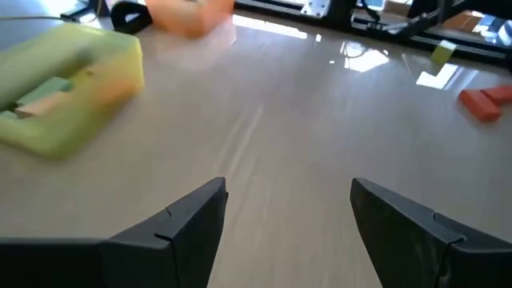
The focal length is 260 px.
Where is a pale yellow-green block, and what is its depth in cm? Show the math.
Pixel: (445, 49)
Edge pixels: (436, 63), (449, 41)
Apparent size = sqrt((449 - 436)^2 + (63 - 41)^2) = 26 px
Physical size: about 4.8 cm
Distance = focal length * physical size / apparent size = 260 * 4.8 / 26 = 48.0 cm
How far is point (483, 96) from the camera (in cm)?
41.7
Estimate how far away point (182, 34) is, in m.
0.507
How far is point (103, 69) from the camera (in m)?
0.305
